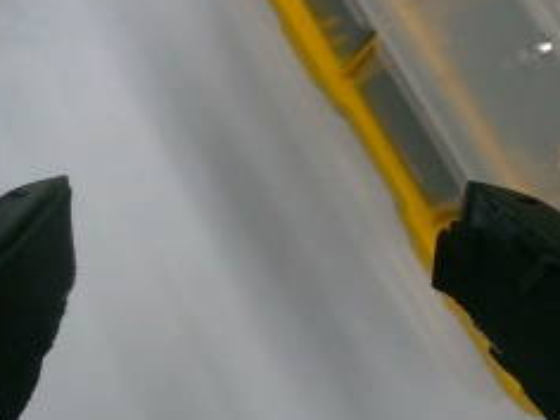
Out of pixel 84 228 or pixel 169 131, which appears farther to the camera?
pixel 169 131

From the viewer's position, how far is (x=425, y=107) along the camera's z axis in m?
0.299

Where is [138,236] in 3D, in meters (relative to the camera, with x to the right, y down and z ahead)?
(-0.098, 0.018, 0.347)

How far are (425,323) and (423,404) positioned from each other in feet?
0.177

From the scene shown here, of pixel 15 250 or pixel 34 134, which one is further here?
pixel 34 134

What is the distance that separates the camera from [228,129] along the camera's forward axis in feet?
1.221

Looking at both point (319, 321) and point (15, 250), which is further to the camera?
point (319, 321)

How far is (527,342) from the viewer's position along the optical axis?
0.086 m

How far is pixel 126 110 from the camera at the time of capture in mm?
357

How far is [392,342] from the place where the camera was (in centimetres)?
37.8

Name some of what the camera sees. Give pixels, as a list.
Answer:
- pulled-out drawer (539, 51)

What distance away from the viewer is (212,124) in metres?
0.370

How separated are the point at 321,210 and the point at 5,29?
26.4 centimetres

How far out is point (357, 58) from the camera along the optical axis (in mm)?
342

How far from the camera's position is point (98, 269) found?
0.338m

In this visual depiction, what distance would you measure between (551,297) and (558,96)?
181 millimetres

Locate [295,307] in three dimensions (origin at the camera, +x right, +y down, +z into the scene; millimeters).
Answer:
(9, 67, 366)

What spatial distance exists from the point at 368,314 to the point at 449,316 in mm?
60
